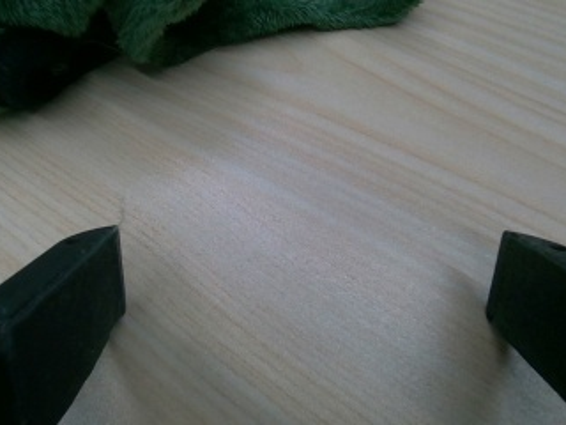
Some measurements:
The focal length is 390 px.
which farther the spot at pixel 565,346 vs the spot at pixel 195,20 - the spot at pixel 195,20
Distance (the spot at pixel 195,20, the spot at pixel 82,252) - 4.1 inches
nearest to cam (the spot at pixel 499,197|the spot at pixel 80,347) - the spot at pixel 80,347
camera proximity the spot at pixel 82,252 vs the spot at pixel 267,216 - the spot at pixel 82,252
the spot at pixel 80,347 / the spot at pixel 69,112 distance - 3.5 inches
